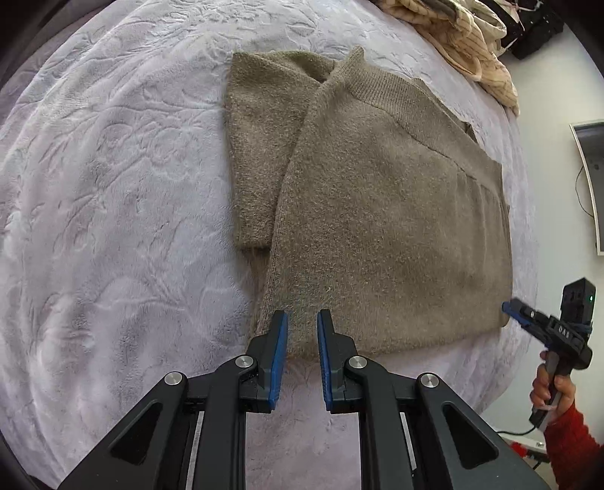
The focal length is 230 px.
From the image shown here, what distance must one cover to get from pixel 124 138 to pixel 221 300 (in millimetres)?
128

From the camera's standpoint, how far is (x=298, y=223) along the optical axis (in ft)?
0.454

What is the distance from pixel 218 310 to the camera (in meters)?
0.131

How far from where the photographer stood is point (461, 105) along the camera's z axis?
249 mm

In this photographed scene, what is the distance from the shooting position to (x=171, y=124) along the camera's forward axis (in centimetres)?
11.9

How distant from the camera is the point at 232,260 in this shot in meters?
0.137

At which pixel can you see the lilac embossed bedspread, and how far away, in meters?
[113,189], 0.104 meters

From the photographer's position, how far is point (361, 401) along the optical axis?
63 millimetres

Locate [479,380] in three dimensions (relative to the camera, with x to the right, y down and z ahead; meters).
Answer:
(0.276, 0.195, 0.248)

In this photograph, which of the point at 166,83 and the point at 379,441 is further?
the point at 166,83

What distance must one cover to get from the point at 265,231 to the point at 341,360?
84 mm

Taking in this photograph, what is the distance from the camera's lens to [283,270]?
0.134m

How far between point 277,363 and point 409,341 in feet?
0.462

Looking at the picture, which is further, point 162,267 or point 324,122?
point 324,122

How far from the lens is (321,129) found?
14.6 cm

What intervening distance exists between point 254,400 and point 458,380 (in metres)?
0.287

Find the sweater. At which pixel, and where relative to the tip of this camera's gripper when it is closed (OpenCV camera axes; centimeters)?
(378,211), offset (5.5, -6.8, 3.1)

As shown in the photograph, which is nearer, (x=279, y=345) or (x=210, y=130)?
(x=279, y=345)

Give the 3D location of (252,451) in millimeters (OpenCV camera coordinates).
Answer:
(-38, 144, 124)
